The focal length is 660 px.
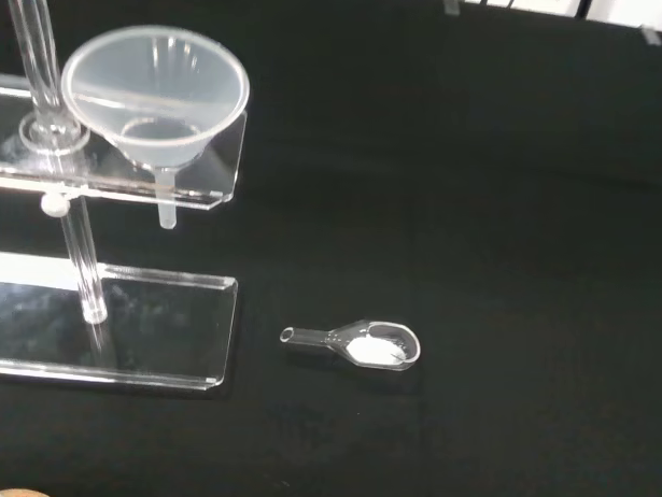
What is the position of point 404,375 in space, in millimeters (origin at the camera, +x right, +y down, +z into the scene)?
(56, 98, 503)

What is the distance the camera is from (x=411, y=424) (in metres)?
0.478

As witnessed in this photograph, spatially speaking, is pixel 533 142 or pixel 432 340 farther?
pixel 533 142

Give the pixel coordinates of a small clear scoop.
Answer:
(358, 343)

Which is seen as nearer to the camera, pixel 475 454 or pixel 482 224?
pixel 475 454

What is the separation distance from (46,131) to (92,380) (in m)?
0.191

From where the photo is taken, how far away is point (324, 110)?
0.699 metres

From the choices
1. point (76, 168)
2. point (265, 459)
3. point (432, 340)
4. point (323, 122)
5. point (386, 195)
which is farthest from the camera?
point (323, 122)

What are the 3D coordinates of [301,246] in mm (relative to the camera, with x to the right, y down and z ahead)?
(-25, -1, 571)

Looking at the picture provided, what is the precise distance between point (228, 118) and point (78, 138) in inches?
3.54

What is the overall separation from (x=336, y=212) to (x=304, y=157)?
0.253 feet

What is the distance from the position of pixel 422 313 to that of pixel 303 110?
0.890ft

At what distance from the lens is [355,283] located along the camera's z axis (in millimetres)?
554

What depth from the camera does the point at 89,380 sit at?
1.516 feet

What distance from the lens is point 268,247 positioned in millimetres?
565

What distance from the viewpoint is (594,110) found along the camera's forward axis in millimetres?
774

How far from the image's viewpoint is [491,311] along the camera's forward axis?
21.95 inches

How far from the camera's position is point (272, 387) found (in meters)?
0.480
